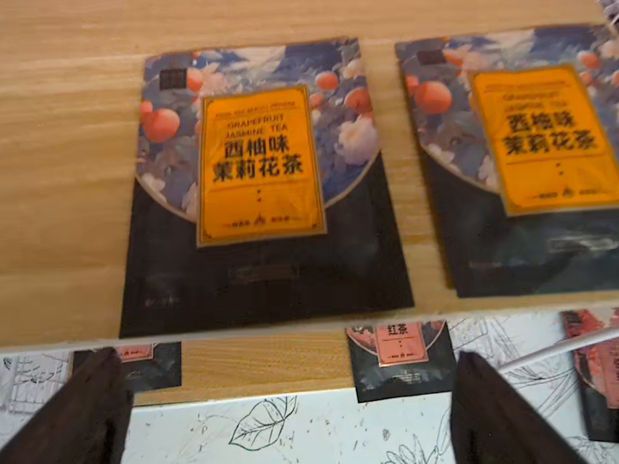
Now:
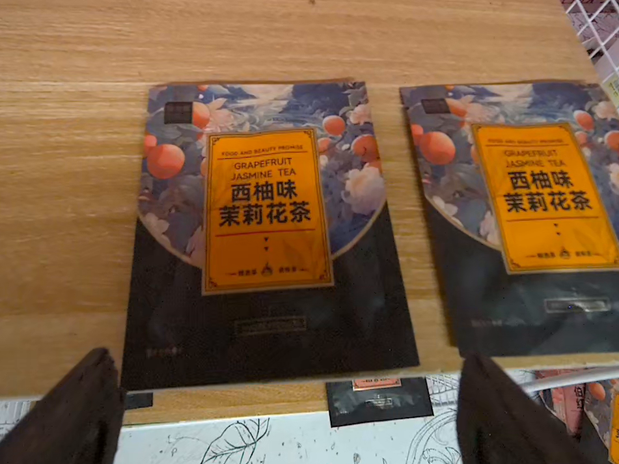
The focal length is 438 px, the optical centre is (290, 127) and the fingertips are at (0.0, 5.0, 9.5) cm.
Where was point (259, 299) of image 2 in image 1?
[252, 248]
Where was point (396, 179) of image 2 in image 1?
[391, 130]
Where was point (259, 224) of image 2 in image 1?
[252, 178]
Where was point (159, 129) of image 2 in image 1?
[155, 95]
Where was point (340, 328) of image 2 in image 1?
[334, 273]
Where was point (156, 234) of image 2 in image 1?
[153, 193]
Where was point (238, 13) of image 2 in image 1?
out of view
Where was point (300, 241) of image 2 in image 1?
[292, 192]
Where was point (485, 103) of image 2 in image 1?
[484, 51]
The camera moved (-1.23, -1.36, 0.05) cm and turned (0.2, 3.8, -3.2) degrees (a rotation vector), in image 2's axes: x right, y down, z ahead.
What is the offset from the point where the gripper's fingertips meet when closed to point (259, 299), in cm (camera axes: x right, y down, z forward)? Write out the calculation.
Match in image 1: (252, 248)
Lens distortion: small
Without the rotation = (252, 248) rotated by (-0.2, -3.8, 3.2) degrees = (216, 248)
Parallax in y = 248 - 299 = -51 px
Pixels from centre = 248 - 127 = 121 px
Depth = (focal length · move down - pixels from centre · move ahead) / parallax = (438 · (-1.36) - 121 · 0.05) / (-51) = (-595.68 - 6.05) / (-51) = -601.73 / (-51) = 11.8 cm
Right of the camera ≈ -0.8 cm
Down from the camera ≈ 4.3 cm
Offset = (right, down, depth) - fingertips = (-0.8, 4.3, 11.8) - (0.0, 5.0, 9.5) = (-0.8, -0.7, 2.3) cm
Between the fingers? no
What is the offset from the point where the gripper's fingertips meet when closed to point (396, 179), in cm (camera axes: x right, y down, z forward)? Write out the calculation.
Match in image 1: (391, 130)
Lens distortion: small, but non-square pixels can throw off triangulation
Estimated depth ≈ 15.1 cm
Right of the camera = (x - centre x) · depth / focal length = (396 - 290) · 15.1 / 438 = 3.7 cm
Down from the camera = (y - centre y) · depth / focal length = (179 - 127) · 15.1 / 438 = 1.8 cm
Offset = (right, down, depth) - fingertips = (3.7, 1.8, 15.1) - (0.0, 5.0, 9.5) = (3.7, -3.2, 5.6) cm
Between the fingers? no
